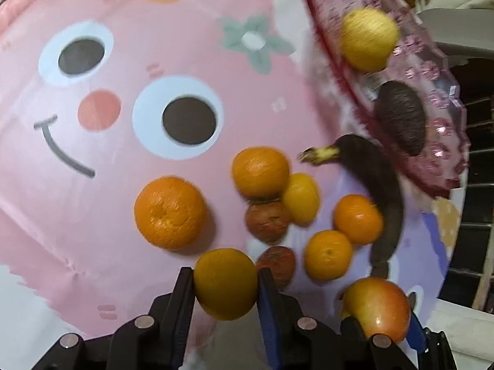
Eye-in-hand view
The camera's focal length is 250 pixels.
Which of the image's two halves, right or left, should you print if you want the dark avocado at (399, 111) in the print?
[A] right
[B] left
A
In image pixels, stepping by dx = x of the dark avocado minus x of the small orange at (169, 209) moves you which way, right or left?
[A] right
[B] left
A
If rows were numbered upward starting from the bottom edge, which of the small orange at (169, 209) or the dark avocado would be in a lower-numbered row?
[A] the dark avocado
[B] the small orange
B
